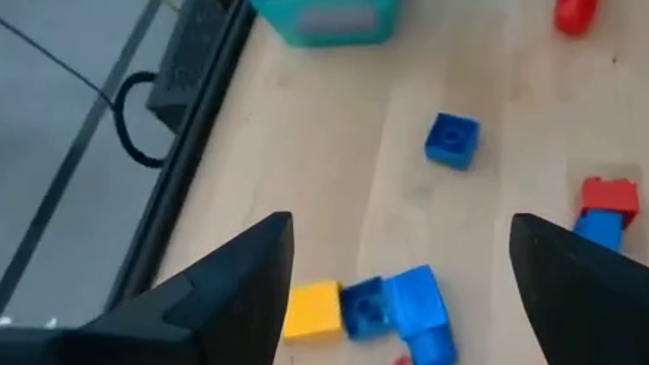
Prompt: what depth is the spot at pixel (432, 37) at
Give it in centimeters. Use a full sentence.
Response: The spot at pixel (432, 37) is at a depth of 41.3 cm.

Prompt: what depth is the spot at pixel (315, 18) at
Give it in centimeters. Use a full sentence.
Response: The spot at pixel (315, 18) is at a depth of 40.4 cm.

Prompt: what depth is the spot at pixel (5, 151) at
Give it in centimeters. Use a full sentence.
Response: The spot at pixel (5, 151) is at a depth of 184.6 cm.

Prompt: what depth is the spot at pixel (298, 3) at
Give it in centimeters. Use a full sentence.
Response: The spot at pixel (298, 3) is at a depth of 39.2 cm.

